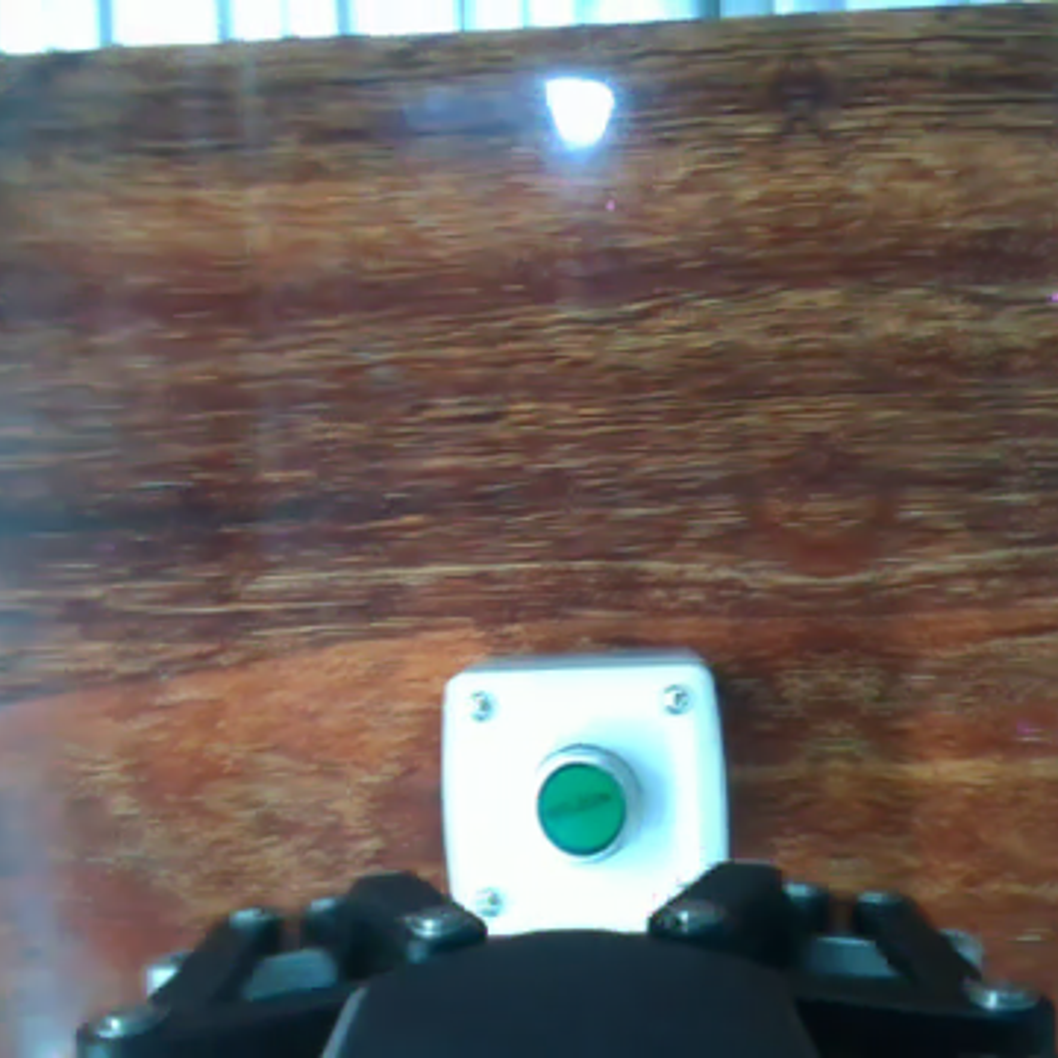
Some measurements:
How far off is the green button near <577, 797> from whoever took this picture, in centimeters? That's 33.7 centimeters.
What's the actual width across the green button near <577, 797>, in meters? About 0.022 meters, judging by the image.
